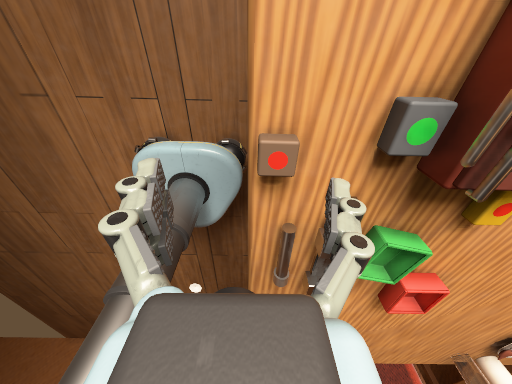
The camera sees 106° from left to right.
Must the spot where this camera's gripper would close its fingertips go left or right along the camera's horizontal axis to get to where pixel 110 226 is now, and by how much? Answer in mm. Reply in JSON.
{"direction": "left", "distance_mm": 53}

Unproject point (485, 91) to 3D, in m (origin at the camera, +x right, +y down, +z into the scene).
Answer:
(0.220, -0.096, 0.187)

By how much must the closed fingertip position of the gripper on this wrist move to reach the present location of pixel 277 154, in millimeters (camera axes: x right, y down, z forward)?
(31, -40, 83)

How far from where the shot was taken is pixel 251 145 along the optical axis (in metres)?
0.257

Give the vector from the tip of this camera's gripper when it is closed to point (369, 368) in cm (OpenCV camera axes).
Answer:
(3.1, 4.4, -10.2)

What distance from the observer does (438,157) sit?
0.234 m

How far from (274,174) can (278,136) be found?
0.046m

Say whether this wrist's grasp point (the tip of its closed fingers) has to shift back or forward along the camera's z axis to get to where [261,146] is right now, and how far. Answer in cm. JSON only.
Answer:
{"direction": "forward", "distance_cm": 7.8}

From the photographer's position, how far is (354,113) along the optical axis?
229 millimetres

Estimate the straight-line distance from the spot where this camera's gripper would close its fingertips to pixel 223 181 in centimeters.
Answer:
77.3

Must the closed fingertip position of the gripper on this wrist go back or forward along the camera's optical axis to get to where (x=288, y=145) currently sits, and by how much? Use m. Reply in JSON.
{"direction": "forward", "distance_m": 0.077}

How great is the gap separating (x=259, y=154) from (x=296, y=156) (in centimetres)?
4.4

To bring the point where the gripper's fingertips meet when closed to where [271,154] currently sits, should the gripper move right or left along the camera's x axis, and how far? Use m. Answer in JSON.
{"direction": "right", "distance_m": 0.024}

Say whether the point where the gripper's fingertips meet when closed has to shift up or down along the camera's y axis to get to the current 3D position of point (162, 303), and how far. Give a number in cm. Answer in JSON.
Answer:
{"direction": "down", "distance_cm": 2.3}

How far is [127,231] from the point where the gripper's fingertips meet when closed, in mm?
84

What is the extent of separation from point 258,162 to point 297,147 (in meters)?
0.049

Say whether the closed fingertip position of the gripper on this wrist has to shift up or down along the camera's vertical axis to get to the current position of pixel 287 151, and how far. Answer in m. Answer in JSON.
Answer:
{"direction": "up", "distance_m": 0.043}

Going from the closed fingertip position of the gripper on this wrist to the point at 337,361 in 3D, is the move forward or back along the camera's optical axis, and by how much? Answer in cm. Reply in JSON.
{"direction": "back", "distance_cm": 10.2}

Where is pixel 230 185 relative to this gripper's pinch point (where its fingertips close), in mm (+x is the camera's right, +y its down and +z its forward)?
(-114, -26, 771)

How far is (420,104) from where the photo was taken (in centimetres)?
19.6
